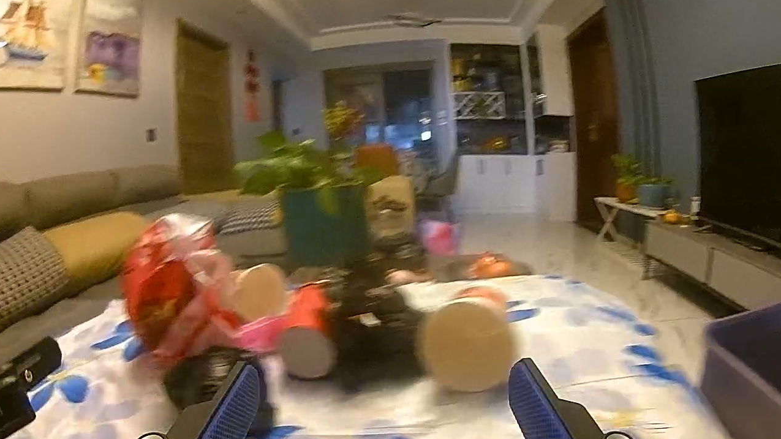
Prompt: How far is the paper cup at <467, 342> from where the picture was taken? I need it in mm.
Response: 246 mm.

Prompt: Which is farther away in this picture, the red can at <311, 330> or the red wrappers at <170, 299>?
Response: The red can.

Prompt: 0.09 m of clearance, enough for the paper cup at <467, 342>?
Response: Yes.

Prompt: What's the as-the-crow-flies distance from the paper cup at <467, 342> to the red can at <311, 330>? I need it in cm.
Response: 12.0 cm.

